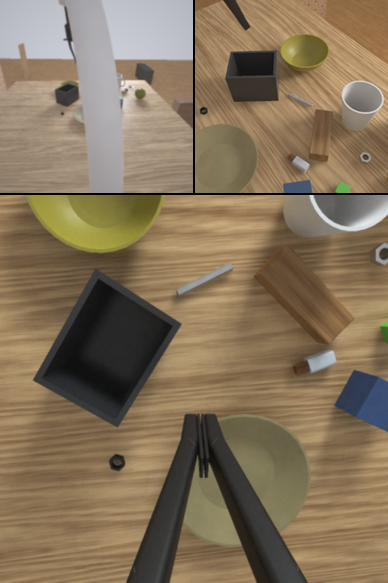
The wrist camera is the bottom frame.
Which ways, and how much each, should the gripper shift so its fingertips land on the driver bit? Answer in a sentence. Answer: To touch the driver bit, the robot must shift its gripper 0.018 metres to the right, 0.011 metres up and 0.237 metres forward.
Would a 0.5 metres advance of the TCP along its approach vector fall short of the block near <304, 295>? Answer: no
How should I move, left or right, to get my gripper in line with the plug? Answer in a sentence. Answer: Aligning the TCP with the plug requires a shift to the right.
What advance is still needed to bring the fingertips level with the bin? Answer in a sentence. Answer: The gripper's remaining advance to be level with the bin is 0.214 metres.
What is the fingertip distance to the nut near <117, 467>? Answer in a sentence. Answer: The separation between the fingertips and the nut near <117, 467> measures 0.265 metres.
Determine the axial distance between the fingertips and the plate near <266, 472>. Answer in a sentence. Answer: To be level with the plate near <266, 472>, the gripper must still advance 0.179 metres.
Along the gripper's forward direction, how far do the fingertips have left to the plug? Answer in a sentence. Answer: In the gripper's forward direction, the gap from the tips to the plug measures 0.212 metres.
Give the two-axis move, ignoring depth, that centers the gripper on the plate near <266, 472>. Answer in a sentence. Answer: Aligning the claw with the plate near <266, 472> in the gripper's own frame takes 0.094 metres to the right and 0.201 metres down.
